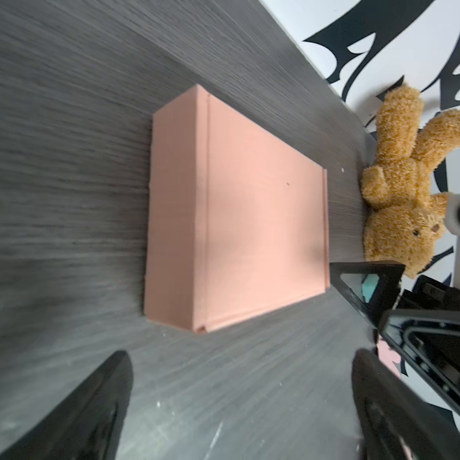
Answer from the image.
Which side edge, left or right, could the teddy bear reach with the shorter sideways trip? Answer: right
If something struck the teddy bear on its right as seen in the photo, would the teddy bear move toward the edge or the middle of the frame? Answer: the middle
